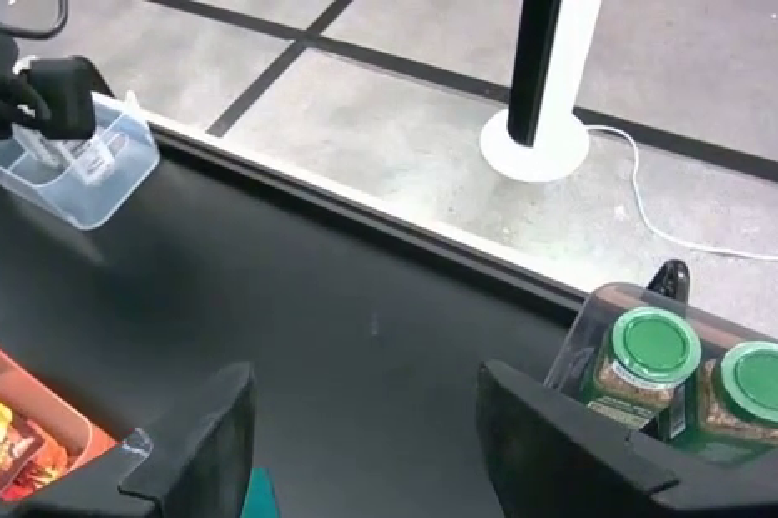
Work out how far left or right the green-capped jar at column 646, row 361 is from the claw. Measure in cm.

right 16cm

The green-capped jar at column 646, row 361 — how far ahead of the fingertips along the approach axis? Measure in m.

0.17m

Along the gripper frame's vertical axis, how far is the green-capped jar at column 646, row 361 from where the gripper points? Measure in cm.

down 8cm

